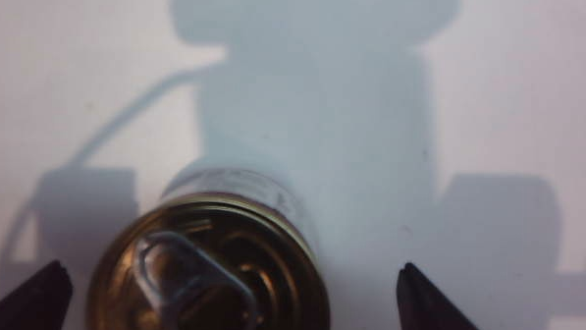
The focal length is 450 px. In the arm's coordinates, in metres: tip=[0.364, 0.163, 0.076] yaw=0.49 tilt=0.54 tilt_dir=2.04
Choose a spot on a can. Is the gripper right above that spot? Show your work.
Can: at (216, 266)
Where the gripper would land: (238, 270)
Gap right in the image ~ -0.005 m
Gap up in the image ~ 0.001 m
Image right, in the arm's axes = (cos(yaw), sin(yaw)) = (cos(0.49), sin(0.49)) = (0.882, 0.471)
Image up, in the arm's axes = (-sin(yaw), cos(yaw)) = (-0.471, 0.882)
Move = gap right * image right + gap up * image up = -0.005 * (0.882, 0.471) + 0.001 * (-0.471, 0.882) = (-0.005, -0.001) m
Goal = tip + move = (0.364, 0.163) + (-0.005, -0.001) = (0.359, 0.162) m
Length of the move = sqrt((-0.005)**2 + (-0.001)**2) = 0.005 m
Lined up (within 0.02 m)? 0.005 < 0.02, so yes
